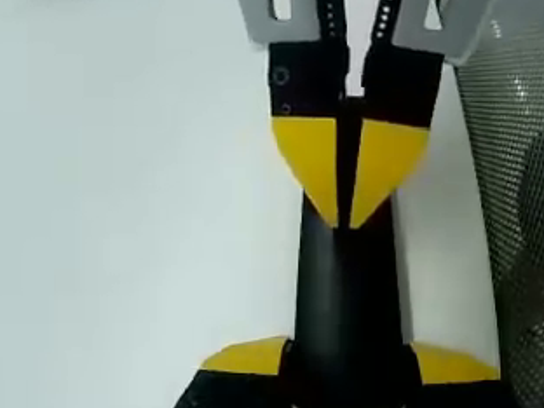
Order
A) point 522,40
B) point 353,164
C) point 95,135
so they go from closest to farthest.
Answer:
1. point 353,164
2. point 522,40
3. point 95,135

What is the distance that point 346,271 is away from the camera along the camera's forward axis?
0.437 feet

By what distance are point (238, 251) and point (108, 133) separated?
0.131 metres

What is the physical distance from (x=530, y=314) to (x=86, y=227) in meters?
0.225

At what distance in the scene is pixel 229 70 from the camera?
0.801 ft

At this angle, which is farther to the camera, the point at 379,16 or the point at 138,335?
the point at 138,335

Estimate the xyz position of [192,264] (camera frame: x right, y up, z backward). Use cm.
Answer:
(-3.6, -2.7, -16.3)

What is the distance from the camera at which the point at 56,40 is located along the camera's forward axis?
349 mm

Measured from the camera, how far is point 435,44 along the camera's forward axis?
0.088 meters

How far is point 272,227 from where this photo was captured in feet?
0.548

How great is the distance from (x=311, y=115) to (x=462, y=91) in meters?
0.167

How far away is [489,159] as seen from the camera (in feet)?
0.604

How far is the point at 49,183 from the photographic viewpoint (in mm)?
210

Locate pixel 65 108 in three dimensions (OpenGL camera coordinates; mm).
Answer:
(-170, 68, -256)

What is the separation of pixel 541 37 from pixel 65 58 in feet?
1.332

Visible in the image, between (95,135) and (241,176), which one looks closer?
(241,176)

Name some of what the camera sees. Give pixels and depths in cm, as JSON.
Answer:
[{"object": "white counter", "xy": [37, 234], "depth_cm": 18.8}, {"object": "slim black remote control", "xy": [342, 286], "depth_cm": 13.0}]

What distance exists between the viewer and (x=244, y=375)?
86mm
